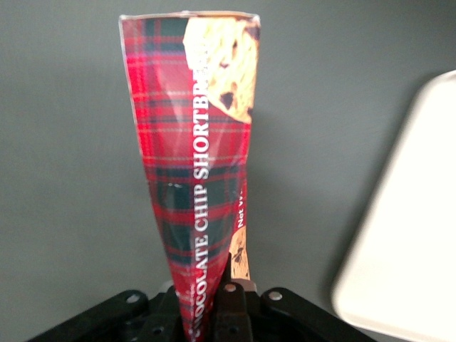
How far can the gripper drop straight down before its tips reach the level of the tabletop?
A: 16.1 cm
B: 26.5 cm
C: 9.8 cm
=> C
